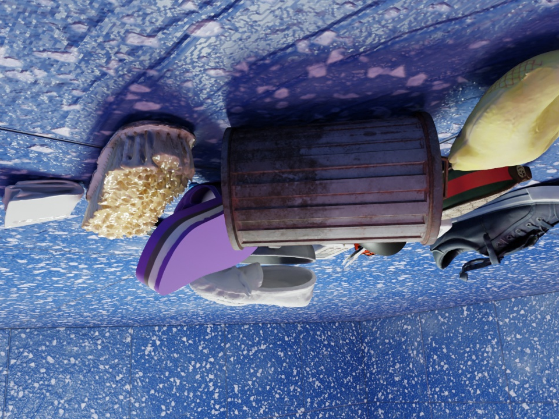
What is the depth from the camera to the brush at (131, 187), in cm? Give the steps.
Edges: (140, 121), (139, 235)
Real size across the line of sight ≈ 12.7 cm
Apparent size = √((140 − 139)² + (235 − 121)²) = 114 px
Focal length ≈ 530 px
Depth = focal length × real size ÷ apparent size = 530 × 12.7 ÷ 114 = 59.0 cm
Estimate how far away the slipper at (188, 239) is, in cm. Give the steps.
Edges: (136, 276), (225, 219)
Real size across the line of sight ≈ 12.2 cm
Apparent size = √((225 − 136)² + (276 − 219)²) = 106 px
Depth = focal length × real size ÷ apparent size = 530 × 12.2 ÷ 106 = 61.0 cm
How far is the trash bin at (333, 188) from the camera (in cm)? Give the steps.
Edges: (221, 182), (443, 178)
Real size across the line of sight ≈ 21.9 cm
Apparent size = √((443 − 221)² + (182 − 178)²) = 222 px
Depth = focal length × real size ÷ apparent size = 530 × 21.9 ÷ 222 = 52.3 cm
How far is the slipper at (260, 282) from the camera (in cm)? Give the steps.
Edges: (190, 283), (314, 286)
Real size across the line of sight ≈ 22.7 cm
Apparent size = √((314 − 190)² + (286 − 283)²) = 124 px
Depth = focal length × real size ÷ apparent size = 530 × 22.7 ÷ 124 = 97.0 cm
